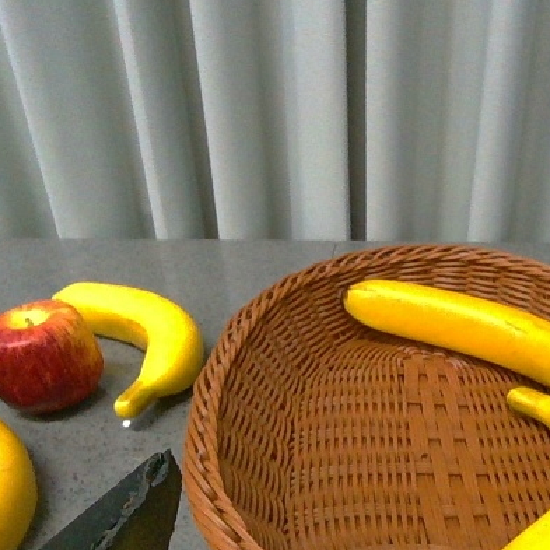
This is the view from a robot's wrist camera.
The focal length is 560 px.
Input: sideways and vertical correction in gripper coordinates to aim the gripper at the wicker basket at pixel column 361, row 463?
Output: Right: 0.1 in and down: 5.9 in.
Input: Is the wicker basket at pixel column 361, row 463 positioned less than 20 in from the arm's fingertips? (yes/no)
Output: Yes.
